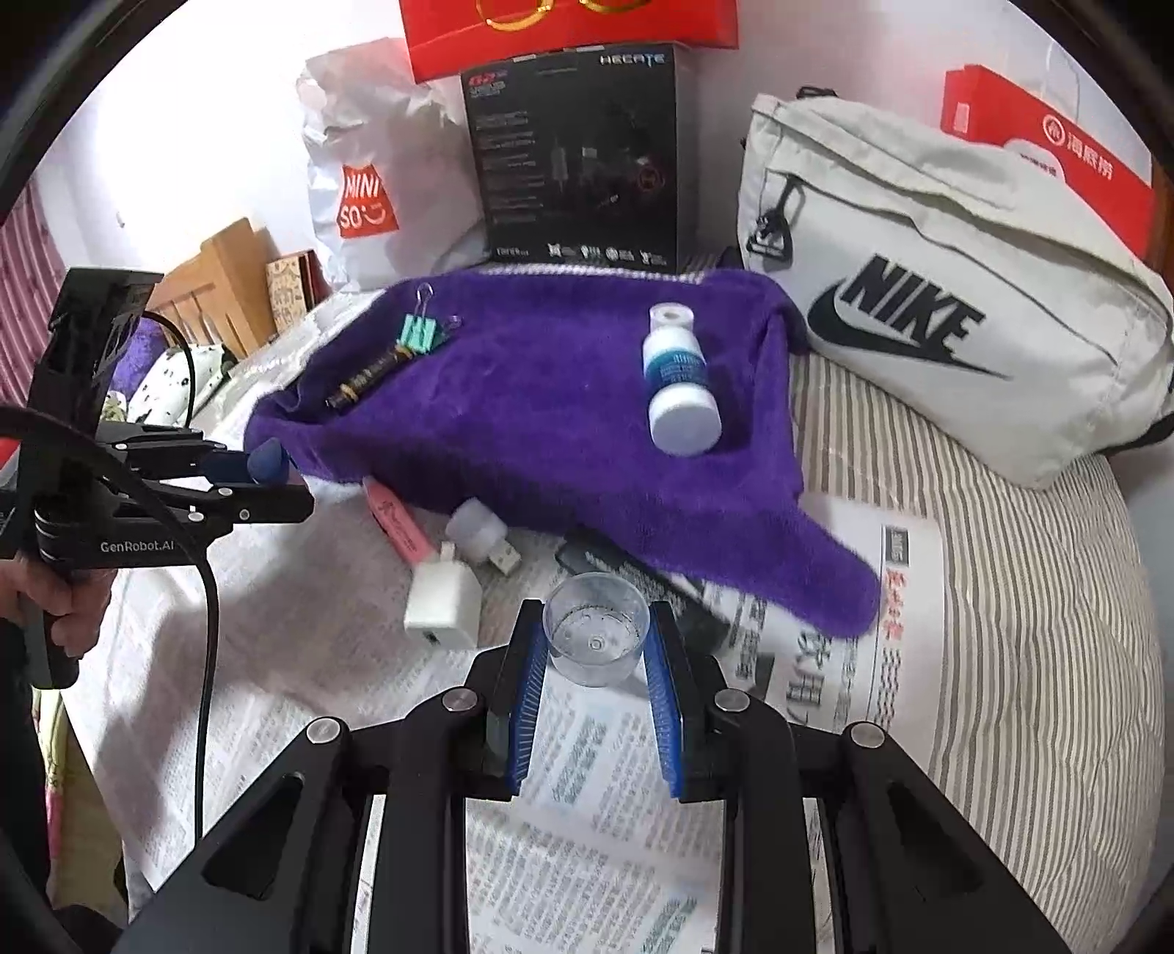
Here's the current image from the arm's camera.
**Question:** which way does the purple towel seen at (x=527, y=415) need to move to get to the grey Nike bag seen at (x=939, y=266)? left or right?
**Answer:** right

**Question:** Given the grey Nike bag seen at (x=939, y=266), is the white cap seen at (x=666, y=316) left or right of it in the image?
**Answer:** left

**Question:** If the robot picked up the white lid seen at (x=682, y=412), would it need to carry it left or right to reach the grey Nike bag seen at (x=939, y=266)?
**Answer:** right

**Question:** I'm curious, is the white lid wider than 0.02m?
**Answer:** yes

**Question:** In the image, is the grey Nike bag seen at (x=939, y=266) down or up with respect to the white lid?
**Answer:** up

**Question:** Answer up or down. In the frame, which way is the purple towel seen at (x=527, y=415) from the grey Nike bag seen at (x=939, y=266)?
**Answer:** down

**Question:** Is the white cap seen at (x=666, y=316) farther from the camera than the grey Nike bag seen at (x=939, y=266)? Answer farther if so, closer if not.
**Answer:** farther

